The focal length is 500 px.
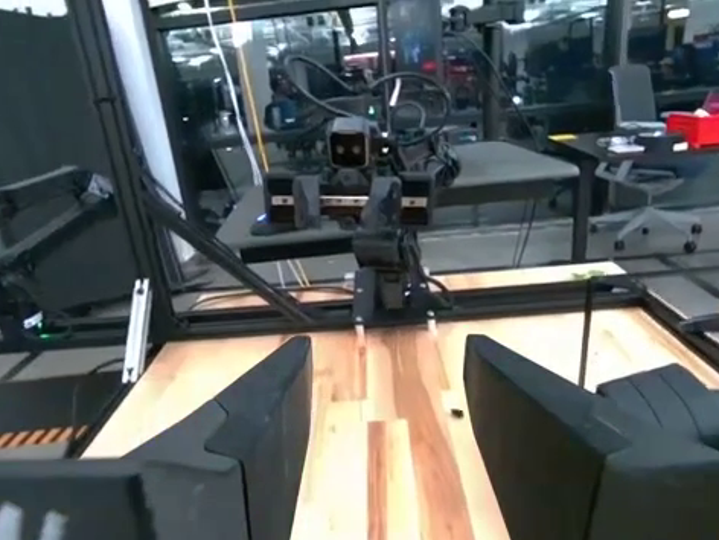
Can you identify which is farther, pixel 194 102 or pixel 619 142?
pixel 194 102

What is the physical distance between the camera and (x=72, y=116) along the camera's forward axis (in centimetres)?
248.6

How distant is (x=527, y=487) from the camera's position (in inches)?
3.09

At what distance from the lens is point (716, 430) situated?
35.3 centimetres

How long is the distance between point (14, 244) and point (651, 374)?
905 millimetres

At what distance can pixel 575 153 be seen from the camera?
2.628 m

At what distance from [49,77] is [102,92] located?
7.629ft

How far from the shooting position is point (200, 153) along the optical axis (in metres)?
4.035

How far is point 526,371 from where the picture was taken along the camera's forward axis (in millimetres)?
87

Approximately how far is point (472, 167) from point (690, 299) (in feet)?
6.870

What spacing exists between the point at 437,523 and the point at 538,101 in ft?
13.021

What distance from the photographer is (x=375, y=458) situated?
49.8cm

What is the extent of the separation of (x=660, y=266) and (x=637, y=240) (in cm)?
47.3

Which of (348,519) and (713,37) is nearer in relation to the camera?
(348,519)

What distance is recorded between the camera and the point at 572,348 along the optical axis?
654 mm

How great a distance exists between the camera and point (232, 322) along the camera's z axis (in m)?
0.791

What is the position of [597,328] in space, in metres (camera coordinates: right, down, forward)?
(0.330, 0.081, 0.692)

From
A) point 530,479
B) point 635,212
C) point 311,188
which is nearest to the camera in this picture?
point 530,479

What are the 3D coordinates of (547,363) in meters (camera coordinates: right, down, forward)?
(0.236, 0.118, 0.625)

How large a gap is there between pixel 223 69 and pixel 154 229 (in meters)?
3.553

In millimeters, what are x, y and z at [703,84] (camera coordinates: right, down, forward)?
(2606, -1407, 3785)

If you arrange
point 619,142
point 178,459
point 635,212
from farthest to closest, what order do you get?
point 635,212 > point 619,142 > point 178,459

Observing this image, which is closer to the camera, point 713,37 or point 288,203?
point 288,203
